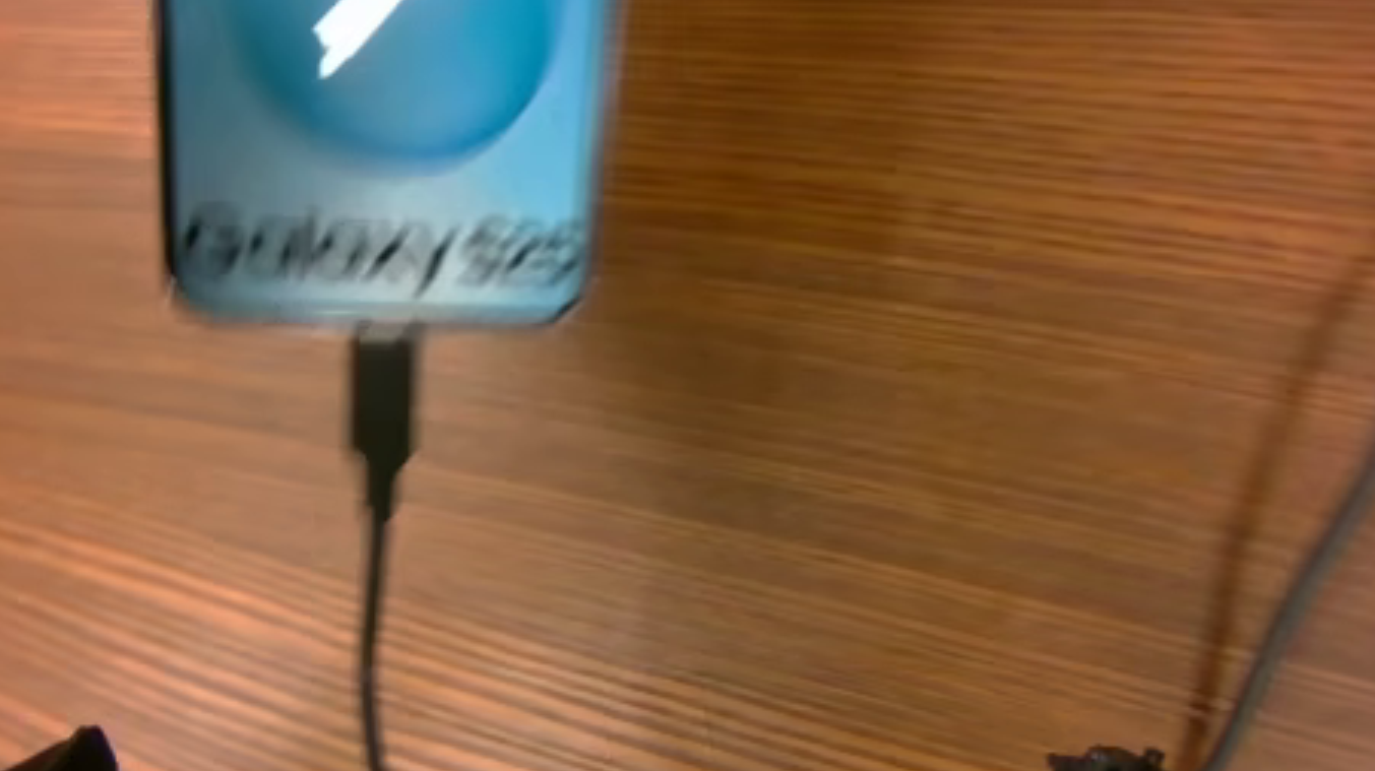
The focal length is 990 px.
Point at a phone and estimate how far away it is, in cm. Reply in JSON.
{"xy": [382, 10], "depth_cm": 13.6}
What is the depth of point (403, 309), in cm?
15.6
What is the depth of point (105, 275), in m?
0.324
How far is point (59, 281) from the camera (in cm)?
33.2
